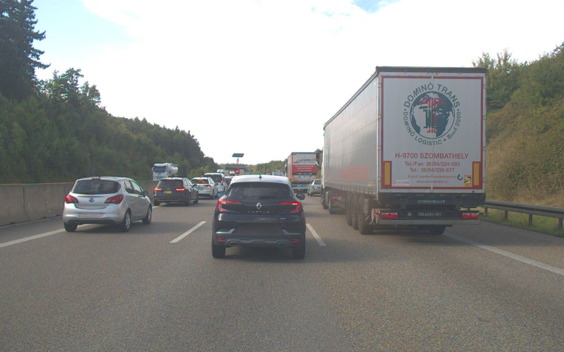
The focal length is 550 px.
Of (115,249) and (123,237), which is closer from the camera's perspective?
(115,249)

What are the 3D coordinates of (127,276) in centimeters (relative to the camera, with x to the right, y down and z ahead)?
(-238, 148, 847)

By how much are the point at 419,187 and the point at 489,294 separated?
17.3 ft

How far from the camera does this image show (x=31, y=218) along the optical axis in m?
18.2

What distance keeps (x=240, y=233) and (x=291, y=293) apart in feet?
8.78

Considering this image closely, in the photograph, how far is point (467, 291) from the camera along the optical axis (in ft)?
24.9

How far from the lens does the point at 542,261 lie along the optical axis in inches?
409

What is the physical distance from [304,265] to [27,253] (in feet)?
18.3

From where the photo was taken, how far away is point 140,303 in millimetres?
6743

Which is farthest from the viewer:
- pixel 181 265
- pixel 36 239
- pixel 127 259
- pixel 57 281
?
pixel 36 239

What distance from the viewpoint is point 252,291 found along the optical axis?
745 cm

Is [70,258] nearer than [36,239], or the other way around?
[70,258]

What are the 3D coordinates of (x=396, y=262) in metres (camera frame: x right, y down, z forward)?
(2.11, 1.51, 9.99)

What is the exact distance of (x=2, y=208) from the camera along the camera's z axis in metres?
16.6

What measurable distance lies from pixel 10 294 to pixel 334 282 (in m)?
4.40

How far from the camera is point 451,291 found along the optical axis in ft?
24.9

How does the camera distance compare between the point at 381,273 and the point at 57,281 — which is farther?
the point at 381,273

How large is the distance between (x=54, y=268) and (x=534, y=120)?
35627 mm

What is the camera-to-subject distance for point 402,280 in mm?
8333

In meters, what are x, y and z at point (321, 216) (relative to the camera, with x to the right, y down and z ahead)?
(1.61, 1.57, 22.22)

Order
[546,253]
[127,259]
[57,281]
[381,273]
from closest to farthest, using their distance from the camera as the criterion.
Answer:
[57,281] < [381,273] < [127,259] < [546,253]

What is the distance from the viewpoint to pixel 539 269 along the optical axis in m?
9.54

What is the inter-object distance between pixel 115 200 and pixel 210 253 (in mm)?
4652
